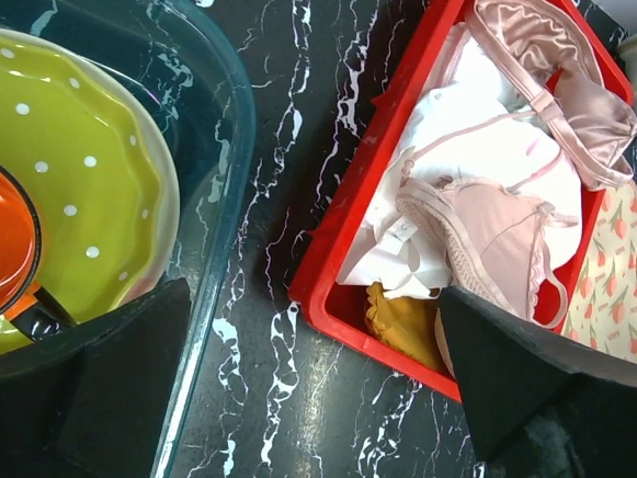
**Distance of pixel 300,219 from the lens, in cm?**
around 39 cm

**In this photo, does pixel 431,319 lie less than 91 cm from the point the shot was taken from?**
yep

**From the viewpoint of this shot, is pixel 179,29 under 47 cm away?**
yep

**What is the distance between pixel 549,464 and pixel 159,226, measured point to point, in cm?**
around 27 cm

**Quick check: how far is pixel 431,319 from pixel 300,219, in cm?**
around 15 cm

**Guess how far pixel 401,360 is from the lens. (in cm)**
around 34 cm

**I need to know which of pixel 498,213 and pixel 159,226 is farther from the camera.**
pixel 498,213

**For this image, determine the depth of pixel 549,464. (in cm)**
around 8 cm

